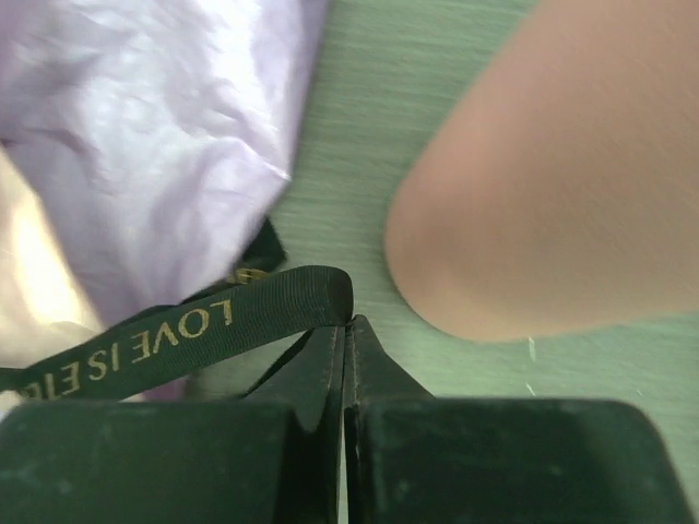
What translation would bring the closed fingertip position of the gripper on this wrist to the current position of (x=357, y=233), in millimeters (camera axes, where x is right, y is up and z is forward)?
(7, 38, 153)

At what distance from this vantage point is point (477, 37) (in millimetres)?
334

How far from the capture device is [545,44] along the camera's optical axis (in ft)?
0.398

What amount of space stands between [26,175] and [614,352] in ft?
1.213

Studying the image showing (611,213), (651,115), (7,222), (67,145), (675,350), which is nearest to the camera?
(651,115)

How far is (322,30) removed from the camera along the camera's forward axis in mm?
325

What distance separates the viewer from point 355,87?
319 mm

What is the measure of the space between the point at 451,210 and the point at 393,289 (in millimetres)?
119

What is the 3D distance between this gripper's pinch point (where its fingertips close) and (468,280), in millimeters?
69

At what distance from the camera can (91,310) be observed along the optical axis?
217 millimetres

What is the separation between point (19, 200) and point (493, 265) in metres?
0.217

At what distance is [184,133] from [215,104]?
26 millimetres

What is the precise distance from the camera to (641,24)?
0.088m

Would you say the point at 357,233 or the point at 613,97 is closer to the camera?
the point at 613,97

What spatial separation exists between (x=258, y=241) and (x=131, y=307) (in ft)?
0.263

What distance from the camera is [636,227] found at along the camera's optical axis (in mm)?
109

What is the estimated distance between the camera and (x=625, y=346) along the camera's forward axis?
30.1cm

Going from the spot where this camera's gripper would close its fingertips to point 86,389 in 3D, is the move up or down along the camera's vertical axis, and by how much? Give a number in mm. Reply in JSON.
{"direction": "down", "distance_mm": 25}

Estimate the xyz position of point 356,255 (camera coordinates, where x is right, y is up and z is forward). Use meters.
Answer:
(0.005, 0.004, 0.299)

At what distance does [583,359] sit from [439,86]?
20.4 centimetres

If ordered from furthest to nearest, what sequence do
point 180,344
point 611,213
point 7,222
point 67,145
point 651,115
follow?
point 67,145, point 7,222, point 180,344, point 611,213, point 651,115

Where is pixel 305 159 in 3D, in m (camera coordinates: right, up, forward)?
(-0.029, 0.066, 0.308)

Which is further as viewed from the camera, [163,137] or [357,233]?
[357,233]

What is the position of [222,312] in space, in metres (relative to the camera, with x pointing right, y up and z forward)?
(-0.040, -0.016, 0.148)

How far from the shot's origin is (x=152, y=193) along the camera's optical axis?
272 millimetres

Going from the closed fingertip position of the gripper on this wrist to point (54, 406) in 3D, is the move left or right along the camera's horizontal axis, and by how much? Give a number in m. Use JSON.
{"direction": "left", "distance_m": 0.020}

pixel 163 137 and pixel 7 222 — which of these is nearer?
pixel 7 222
